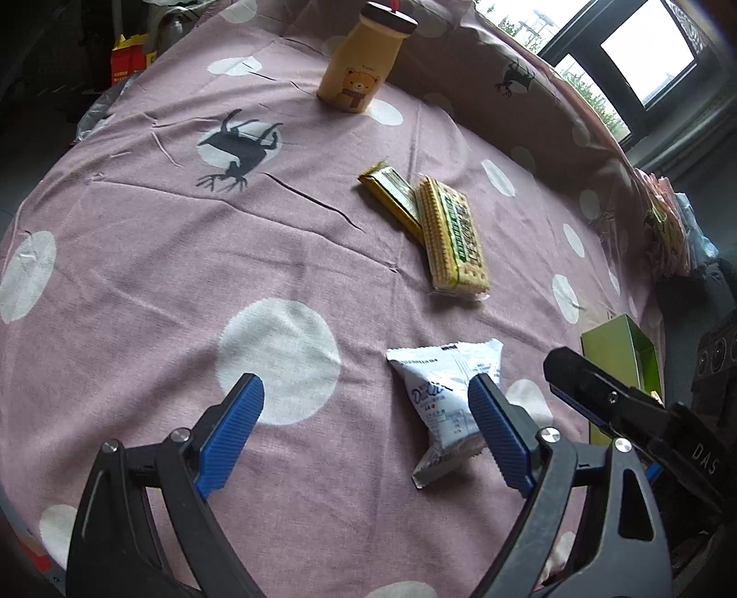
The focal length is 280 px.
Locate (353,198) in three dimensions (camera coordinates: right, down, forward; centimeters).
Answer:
(-1.3, -8.0, 21.1)

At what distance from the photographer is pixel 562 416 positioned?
0.698ft

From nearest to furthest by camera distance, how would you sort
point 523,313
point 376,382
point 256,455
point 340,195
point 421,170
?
1. point 256,455
2. point 376,382
3. point 340,195
4. point 523,313
5. point 421,170

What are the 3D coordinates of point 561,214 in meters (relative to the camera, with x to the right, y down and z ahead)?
(0.359, -0.161, 0.421)

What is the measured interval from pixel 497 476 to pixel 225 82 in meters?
0.44

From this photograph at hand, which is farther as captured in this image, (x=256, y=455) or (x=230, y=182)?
(x=230, y=182)

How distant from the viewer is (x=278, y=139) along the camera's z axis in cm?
20.4

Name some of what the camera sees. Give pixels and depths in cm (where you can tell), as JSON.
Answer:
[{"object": "green box", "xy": [617, 350]}, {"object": "yellow bear bottle", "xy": [359, 69], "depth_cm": 22.3}, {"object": "pink polka-dot tablecloth", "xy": [138, 276], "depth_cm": 11.9}, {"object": "gold-wrapped bar", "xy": [392, 196], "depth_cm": 21.6}, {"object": "cracker pack", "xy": [454, 237], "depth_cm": 21.0}]

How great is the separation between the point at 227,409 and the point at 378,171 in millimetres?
207

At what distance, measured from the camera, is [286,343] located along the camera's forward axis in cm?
14.8

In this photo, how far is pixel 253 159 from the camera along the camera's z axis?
0.18m

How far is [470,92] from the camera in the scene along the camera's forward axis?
38.4 centimetres

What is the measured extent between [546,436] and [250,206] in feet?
0.65

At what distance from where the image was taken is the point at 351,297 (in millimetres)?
177

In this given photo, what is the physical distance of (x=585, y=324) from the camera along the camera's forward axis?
30.4 centimetres

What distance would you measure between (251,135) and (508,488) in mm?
344

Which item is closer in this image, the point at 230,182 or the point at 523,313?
the point at 230,182

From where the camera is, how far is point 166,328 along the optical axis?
0.387 ft
